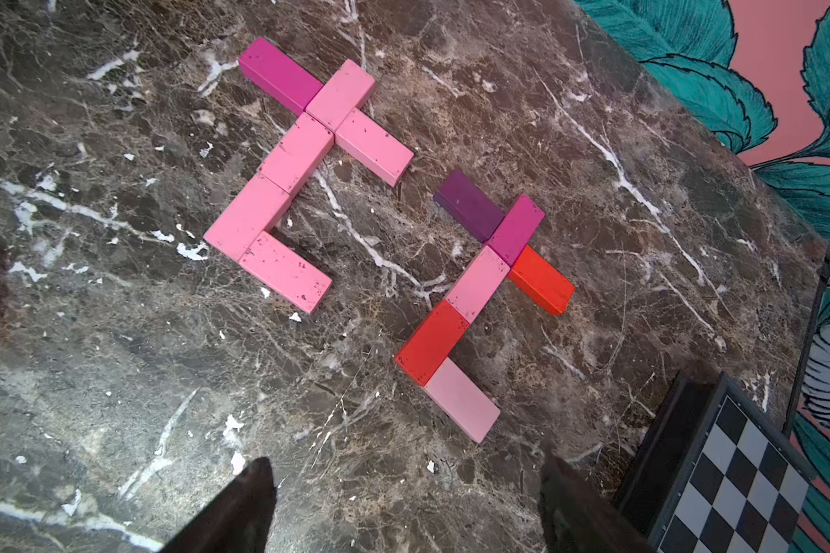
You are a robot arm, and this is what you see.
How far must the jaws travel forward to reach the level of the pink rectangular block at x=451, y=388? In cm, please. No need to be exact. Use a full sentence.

The axial distance from the jaws to the pink rectangular block at x=451, y=388 is 13 cm.

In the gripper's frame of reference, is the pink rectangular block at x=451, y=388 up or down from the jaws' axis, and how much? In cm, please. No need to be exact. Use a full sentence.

The gripper's vertical error to the pink rectangular block at x=451, y=388, expressed in its own frame, is 9 cm down.

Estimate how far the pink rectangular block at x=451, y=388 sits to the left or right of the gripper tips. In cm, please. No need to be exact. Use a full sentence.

To be in line with the pink rectangular block at x=451, y=388, the fingertips should slide 3 cm to the right.

